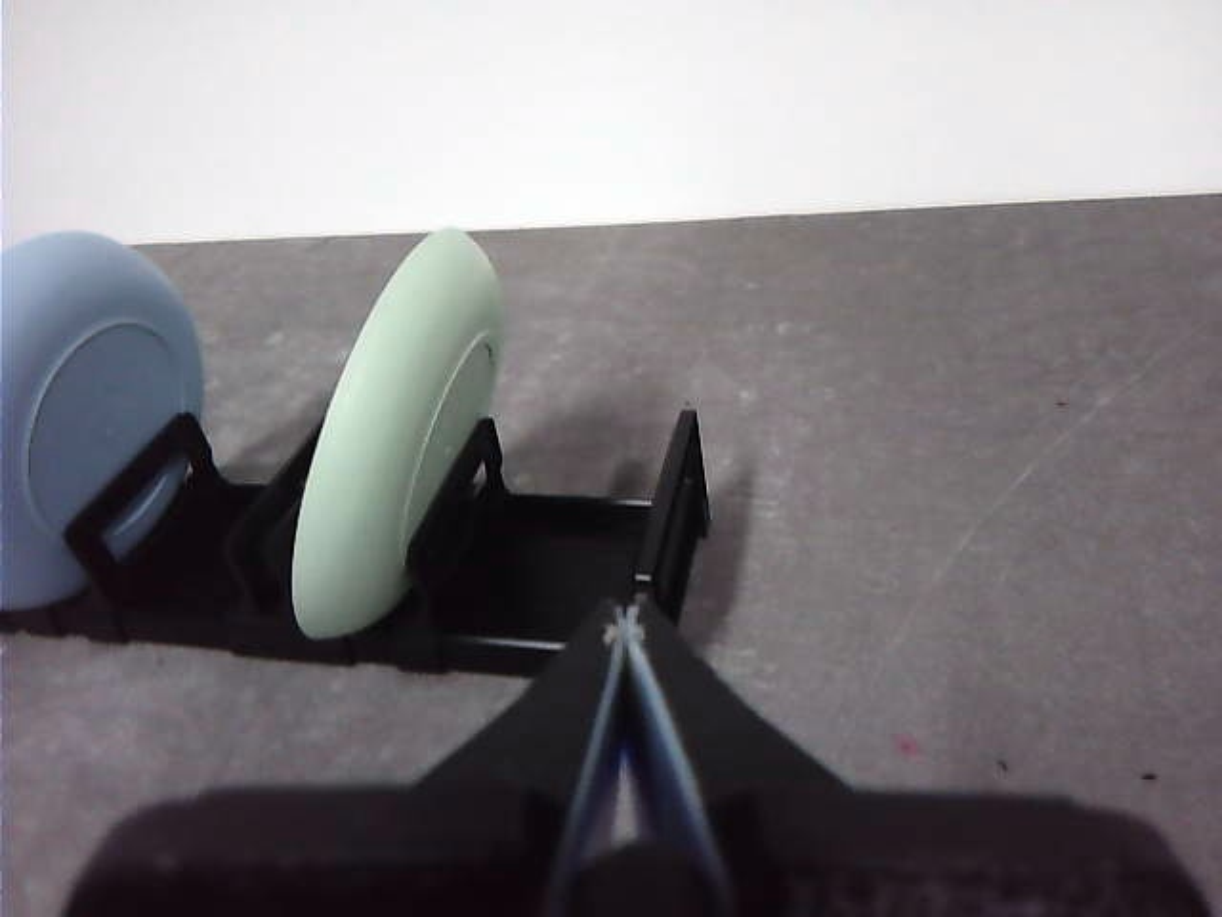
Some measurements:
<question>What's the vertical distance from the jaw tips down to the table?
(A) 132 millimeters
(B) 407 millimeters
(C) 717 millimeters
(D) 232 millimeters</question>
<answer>(D) 232 millimeters</answer>
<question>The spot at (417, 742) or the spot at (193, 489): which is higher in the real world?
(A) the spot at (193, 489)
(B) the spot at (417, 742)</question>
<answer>(A) the spot at (193, 489)</answer>
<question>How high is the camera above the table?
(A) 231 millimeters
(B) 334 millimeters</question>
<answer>(B) 334 millimeters</answer>
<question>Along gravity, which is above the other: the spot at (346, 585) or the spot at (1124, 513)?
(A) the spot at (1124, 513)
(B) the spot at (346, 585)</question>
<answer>(B) the spot at (346, 585)</answer>
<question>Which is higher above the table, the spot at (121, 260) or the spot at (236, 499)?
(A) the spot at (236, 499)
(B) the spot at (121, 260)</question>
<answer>(B) the spot at (121, 260)</answer>
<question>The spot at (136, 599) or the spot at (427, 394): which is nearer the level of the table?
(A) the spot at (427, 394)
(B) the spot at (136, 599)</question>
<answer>(B) the spot at (136, 599)</answer>
